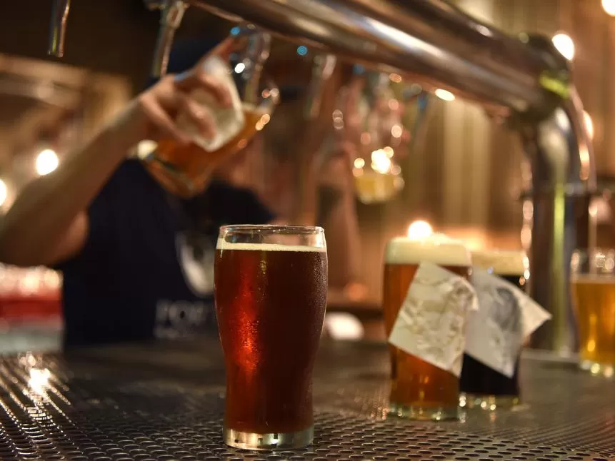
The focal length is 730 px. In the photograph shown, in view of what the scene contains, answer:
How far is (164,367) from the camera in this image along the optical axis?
119cm

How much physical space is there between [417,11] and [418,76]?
11 cm

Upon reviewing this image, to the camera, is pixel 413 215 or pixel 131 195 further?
pixel 413 215

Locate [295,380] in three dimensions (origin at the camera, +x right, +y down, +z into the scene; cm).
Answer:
(-1, 15, 71)

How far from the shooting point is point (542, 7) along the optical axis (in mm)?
4141

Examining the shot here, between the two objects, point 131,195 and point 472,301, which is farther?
point 131,195

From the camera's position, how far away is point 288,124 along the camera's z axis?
489cm

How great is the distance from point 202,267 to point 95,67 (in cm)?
211

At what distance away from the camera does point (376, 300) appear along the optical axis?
4.31 metres

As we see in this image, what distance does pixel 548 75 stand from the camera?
1.40 metres

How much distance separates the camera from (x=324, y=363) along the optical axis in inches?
50.4

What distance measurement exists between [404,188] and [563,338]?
134 inches

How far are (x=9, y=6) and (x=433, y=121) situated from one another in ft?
8.34

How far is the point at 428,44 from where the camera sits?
1098 mm

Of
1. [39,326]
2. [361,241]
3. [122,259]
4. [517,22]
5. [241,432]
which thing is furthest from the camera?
[361,241]

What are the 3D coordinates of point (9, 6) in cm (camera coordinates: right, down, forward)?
(-141, -106, 345)

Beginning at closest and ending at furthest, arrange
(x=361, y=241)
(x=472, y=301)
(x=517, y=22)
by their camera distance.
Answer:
(x=472, y=301) → (x=517, y=22) → (x=361, y=241)

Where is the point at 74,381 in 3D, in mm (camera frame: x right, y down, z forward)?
(-321, 208, 1008)

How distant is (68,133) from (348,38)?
11.5 feet

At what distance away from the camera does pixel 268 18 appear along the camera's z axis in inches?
34.9

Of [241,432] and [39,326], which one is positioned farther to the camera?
[39,326]

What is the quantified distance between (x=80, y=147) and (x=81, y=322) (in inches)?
29.2

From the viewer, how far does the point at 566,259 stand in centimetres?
149
